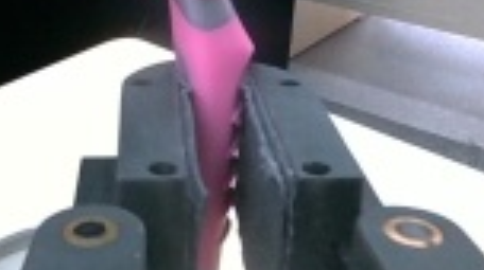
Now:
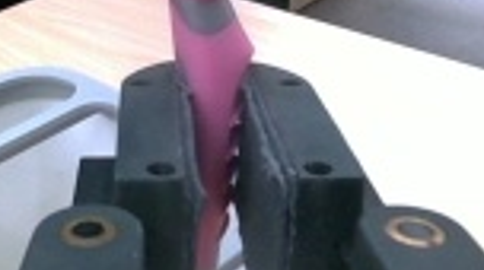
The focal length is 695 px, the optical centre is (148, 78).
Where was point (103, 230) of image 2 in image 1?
on the gripper
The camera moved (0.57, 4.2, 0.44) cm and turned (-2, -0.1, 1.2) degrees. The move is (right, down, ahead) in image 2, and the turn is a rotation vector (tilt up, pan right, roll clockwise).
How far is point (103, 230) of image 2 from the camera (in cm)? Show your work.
Match in image 1: it moves with the camera, so can't triangulate
Estimated depth ≈ 7.1 cm
